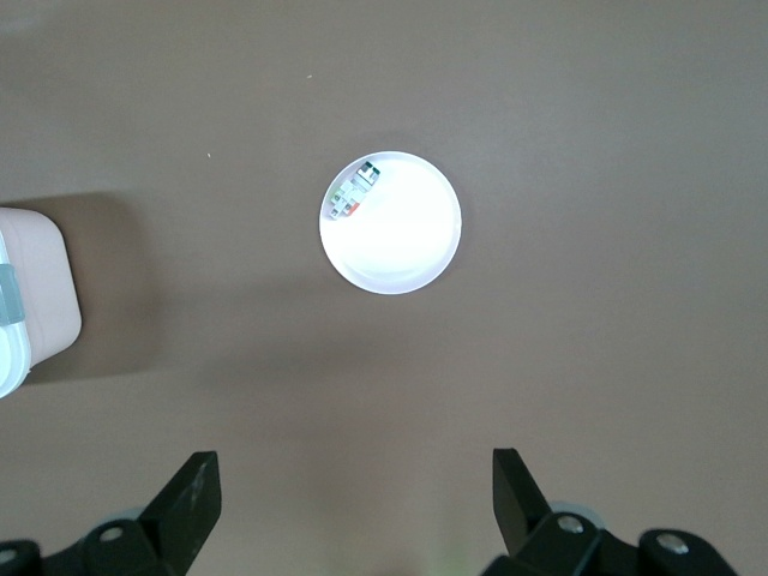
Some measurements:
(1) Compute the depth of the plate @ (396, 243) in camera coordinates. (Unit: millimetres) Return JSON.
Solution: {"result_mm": 622}
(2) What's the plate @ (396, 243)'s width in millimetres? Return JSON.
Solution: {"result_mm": 186}
